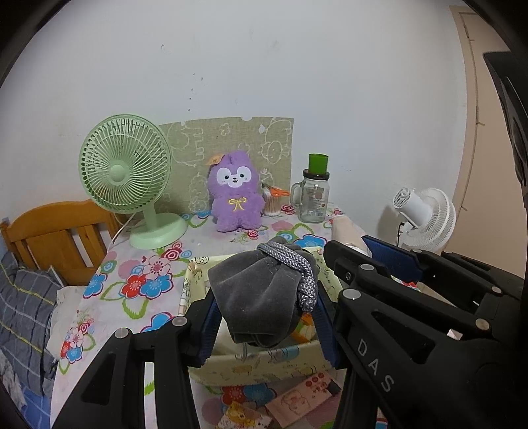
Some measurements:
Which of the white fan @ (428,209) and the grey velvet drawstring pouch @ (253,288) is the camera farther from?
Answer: The white fan.
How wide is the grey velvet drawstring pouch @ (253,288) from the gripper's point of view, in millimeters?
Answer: 38 mm.
